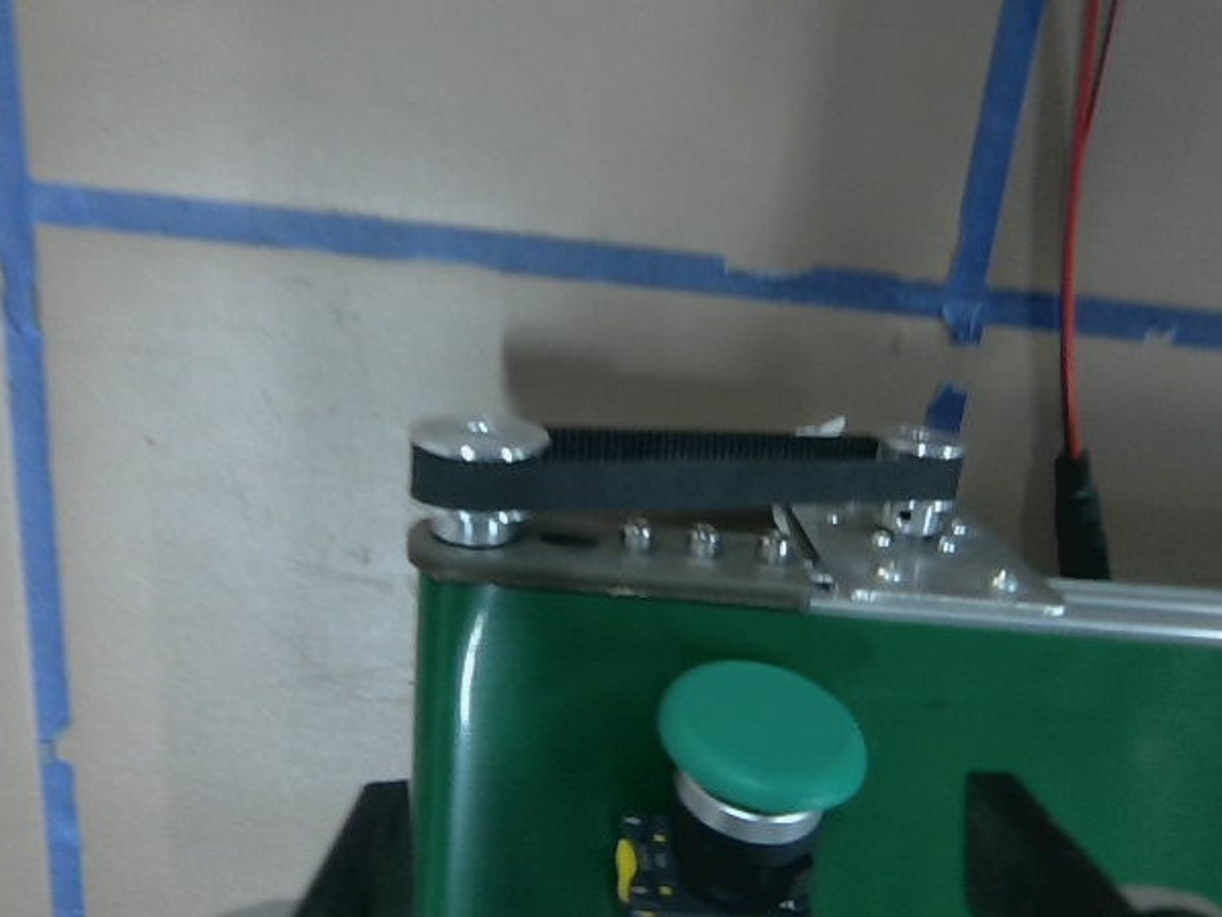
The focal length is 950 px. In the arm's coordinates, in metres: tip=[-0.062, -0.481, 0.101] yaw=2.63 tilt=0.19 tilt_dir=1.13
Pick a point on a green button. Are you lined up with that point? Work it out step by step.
Green button: pixel (760, 741)
Where the gripper would land: (669, 724)
Offset right in the picture ~ 0.017 m
Offset up in the picture ~ -0.001 m
Picture right, in the arm's axes = (cos(yaw), sin(yaw)) = (cos(2.63), sin(2.63)) = (-0.872, 0.490)
Picture up, in the arm's axes = (-sin(yaw), cos(yaw)) = (-0.490, -0.872)
Move = offset right * picture right + offset up * picture up = 0.017 * (-0.872, 0.490) + (-0.001) * (-0.490, -0.872) = (-0.014, 0.009) m
Target = tip + move = (-0.062, -0.481) + (-0.014, 0.009) = (-0.076, -0.472) m
Distance to move = sqrt((-0.014)**2 + 0.009**2) = 0.017 m
Lined up (within 0.02 m)? 0.017 < 0.02, so yes
